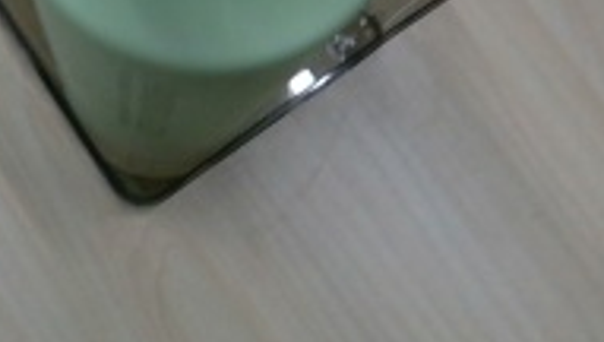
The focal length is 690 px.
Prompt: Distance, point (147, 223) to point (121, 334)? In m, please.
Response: Roughly 0.047 meters in a straight line.

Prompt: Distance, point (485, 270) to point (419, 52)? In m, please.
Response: Roughly 0.107 meters in a straight line.

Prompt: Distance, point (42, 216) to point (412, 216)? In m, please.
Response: Roughly 0.167 meters in a straight line.

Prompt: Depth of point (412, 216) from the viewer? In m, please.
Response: About 0.331 meters.

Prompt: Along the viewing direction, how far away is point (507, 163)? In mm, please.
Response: 346 millimeters from the camera.

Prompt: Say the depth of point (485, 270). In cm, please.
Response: It's roughly 33.7 centimeters from the lens.

